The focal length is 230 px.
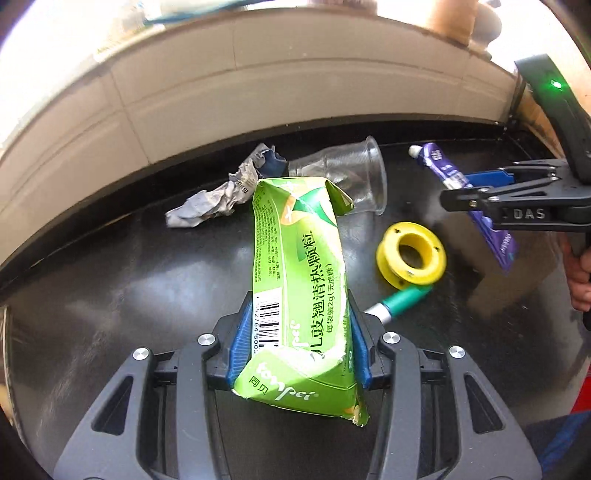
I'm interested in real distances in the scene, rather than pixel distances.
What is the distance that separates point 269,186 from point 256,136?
145 millimetres

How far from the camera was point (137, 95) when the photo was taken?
139 mm

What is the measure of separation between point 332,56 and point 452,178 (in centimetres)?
16.9

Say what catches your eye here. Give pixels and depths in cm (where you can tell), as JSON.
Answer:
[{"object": "beige tiled wall", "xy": [259, 81], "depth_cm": 17.9}, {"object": "clear plastic cup", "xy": [347, 177]}, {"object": "black table", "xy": [129, 281], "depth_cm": 17.5}, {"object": "yellow tape spool", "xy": [410, 255], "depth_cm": 18.4}, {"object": "crushed green medicine box", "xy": [299, 281], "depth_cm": 9.2}]

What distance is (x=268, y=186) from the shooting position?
0.352 ft

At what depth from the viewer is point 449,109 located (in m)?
0.267

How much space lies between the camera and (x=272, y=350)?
7.7cm

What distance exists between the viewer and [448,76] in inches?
8.32

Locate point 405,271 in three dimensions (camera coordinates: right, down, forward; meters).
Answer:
(0.084, 0.025, 0.158)

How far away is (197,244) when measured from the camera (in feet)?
0.646

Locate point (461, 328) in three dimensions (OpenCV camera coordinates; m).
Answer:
(0.143, 0.077, 0.147)

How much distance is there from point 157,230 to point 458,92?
0.472 m

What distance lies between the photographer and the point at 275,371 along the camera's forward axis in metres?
0.070

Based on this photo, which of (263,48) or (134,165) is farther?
(134,165)

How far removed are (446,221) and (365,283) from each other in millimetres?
126

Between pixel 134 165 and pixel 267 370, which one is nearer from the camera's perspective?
pixel 267 370

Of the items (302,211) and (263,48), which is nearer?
(302,211)

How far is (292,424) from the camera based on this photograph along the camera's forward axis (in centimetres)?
11.7
